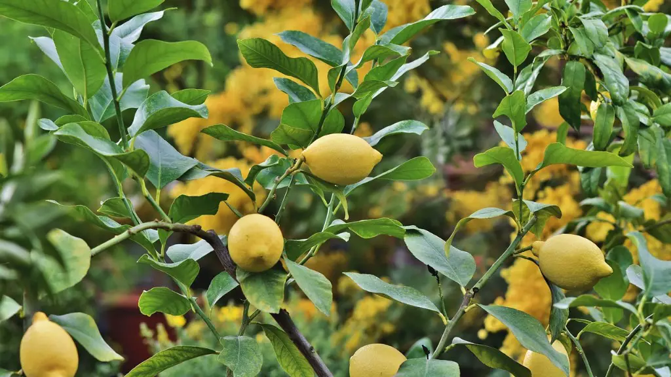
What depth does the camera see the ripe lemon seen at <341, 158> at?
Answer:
103.0 cm
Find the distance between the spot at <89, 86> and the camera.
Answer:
109.0 cm
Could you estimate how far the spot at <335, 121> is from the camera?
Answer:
114.4 cm
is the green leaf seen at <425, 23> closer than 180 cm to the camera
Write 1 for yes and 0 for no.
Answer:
1
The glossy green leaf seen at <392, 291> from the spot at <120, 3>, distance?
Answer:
41.6 cm
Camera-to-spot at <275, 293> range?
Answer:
99.9 cm
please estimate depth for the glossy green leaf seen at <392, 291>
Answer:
113.1 cm
